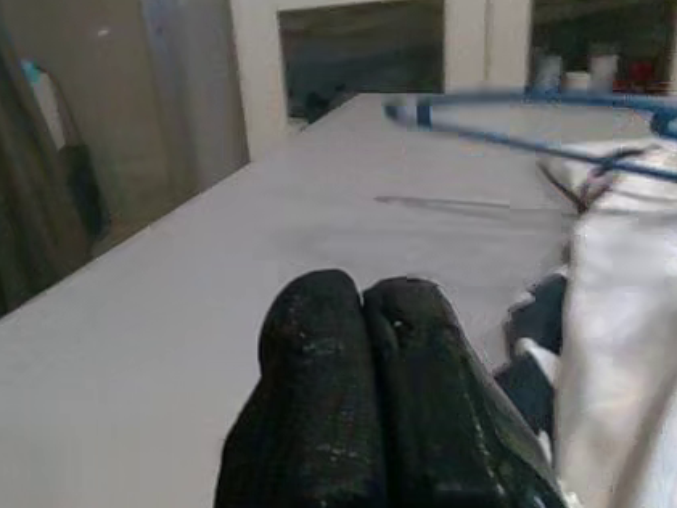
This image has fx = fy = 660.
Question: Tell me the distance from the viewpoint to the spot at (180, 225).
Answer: Roughly 0.451 m.

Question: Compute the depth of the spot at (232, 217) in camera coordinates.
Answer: Roughly 0.462 m from the viewpoint.

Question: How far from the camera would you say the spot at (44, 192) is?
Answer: 1.096 m from the camera.

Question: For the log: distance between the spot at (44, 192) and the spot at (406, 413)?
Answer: roughly 1.155 m

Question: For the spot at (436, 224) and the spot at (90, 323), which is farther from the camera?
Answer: The spot at (436, 224) sits farther back.

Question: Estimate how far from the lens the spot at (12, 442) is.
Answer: Roughly 0.247 m from the viewpoint.

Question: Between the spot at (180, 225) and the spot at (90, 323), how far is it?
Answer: Estimated: 0.134 m.

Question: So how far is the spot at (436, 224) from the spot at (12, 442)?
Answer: Estimated: 0.275 m.

